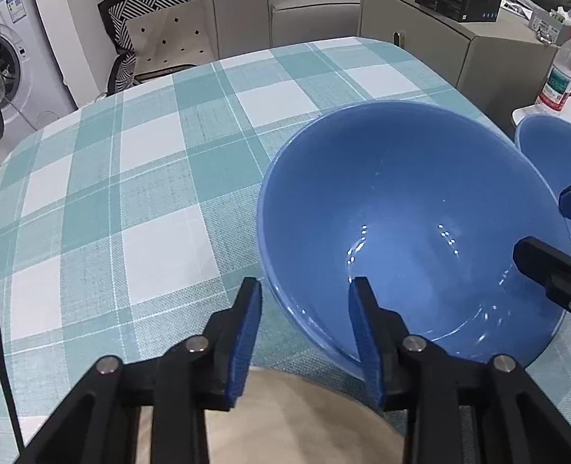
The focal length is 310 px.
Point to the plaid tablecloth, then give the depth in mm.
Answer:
[117, 174], 284 mm

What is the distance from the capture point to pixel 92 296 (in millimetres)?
214

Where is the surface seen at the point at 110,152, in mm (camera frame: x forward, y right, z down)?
(304, -205, -88)

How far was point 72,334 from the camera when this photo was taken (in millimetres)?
195

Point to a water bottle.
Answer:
(560,75)

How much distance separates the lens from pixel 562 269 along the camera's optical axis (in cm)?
8.7

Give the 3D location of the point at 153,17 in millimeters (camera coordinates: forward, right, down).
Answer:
(1213, -731, -1110)

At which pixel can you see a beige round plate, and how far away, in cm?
(307, 438), 14.9 cm

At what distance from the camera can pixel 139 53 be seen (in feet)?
4.430

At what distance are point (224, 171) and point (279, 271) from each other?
17.8cm

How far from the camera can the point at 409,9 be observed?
0.503 meters

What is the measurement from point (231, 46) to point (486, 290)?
998 mm

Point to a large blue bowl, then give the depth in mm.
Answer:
[411,224], 194 mm

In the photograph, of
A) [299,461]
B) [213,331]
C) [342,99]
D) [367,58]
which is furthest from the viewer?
[367,58]

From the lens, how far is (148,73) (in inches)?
48.37

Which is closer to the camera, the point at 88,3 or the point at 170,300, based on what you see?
the point at 170,300

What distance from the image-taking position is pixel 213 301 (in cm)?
21.2

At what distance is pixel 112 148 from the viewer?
30.7 cm

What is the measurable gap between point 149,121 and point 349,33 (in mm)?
886

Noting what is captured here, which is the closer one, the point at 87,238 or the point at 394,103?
the point at 394,103

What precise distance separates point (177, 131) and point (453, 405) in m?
0.340
